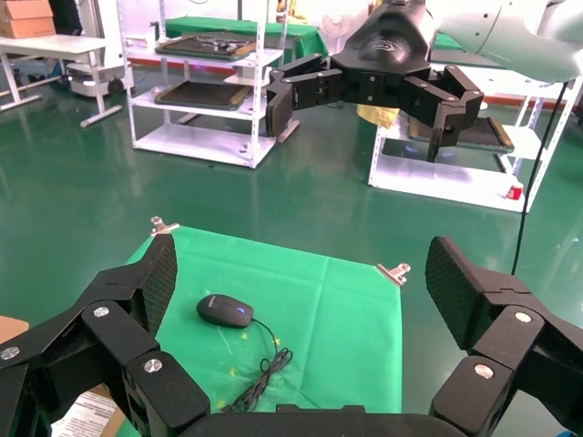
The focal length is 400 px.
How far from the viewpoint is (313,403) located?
0.612m

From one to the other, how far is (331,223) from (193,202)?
74.7cm

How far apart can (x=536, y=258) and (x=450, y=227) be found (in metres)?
0.405

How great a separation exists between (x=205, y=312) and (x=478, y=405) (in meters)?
0.686

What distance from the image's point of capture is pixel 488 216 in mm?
2190

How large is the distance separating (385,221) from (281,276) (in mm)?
1336

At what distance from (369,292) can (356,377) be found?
0.215 m

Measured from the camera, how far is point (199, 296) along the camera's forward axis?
79.1cm

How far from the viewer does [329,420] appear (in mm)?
71

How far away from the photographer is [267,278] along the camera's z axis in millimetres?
851

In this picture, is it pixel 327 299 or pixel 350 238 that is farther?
pixel 350 238

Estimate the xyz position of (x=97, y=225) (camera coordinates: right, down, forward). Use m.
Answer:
(-0.951, 0.033, 1.911)

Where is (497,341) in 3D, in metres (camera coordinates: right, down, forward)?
(0.050, 0.030, 0.096)

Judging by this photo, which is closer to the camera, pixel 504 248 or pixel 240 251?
pixel 240 251

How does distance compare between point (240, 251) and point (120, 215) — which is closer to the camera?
point (240, 251)

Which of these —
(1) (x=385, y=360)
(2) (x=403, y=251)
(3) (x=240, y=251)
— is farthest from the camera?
(2) (x=403, y=251)

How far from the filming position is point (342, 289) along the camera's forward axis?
838 mm

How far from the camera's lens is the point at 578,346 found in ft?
0.319

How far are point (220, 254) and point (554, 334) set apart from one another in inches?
32.99

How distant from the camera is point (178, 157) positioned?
260.7 cm

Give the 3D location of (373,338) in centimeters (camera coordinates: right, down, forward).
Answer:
(15.2, 22.2, 73.4)

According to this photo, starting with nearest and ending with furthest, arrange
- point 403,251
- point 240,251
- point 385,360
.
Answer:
point 385,360
point 240,251
point 403,251

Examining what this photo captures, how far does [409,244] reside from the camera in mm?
1922
